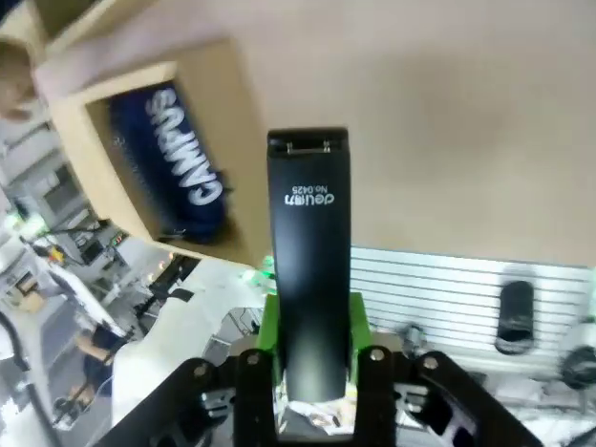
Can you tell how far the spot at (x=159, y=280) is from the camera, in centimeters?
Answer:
212
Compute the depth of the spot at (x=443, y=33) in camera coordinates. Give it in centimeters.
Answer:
22
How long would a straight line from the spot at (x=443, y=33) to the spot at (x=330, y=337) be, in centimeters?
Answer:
23
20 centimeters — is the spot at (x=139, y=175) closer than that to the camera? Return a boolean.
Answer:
false
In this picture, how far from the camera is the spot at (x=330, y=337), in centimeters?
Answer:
14
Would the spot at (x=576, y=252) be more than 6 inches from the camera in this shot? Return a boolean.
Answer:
true
